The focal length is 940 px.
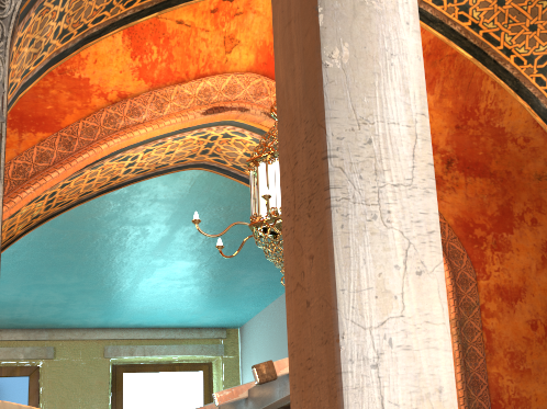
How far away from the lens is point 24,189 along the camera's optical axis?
6.96 m

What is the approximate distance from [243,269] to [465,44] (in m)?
6.63

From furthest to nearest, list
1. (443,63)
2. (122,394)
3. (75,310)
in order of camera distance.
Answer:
(122,394)
(75,310)
(443,63)

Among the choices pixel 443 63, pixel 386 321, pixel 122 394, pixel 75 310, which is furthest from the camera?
pixel 122 394

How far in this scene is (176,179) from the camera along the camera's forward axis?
9.13 m

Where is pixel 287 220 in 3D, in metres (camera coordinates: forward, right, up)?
(1.84, 0.03, -0.03)

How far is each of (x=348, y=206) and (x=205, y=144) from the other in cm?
661

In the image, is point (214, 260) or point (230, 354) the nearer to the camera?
point (214, 260)

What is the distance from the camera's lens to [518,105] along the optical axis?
27.9 feet

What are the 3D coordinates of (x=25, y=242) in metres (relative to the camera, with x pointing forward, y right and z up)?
(10.68, -2.57, -0.42)

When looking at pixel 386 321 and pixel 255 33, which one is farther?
pixel 255 33

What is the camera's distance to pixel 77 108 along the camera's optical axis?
290 inches

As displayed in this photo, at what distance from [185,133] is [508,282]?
3.04 m

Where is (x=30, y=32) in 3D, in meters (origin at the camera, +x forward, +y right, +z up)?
(4.37, -1.04, 0.74)

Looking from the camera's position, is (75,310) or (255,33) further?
(75,310)

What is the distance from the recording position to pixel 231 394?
959cm

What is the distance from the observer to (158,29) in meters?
7.43

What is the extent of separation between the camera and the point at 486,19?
5719mm

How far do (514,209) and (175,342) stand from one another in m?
7.89

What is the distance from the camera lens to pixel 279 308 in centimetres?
1358

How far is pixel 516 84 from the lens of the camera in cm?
600

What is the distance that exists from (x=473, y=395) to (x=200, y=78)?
340cm

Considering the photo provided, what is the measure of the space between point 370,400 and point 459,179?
6.89 meters
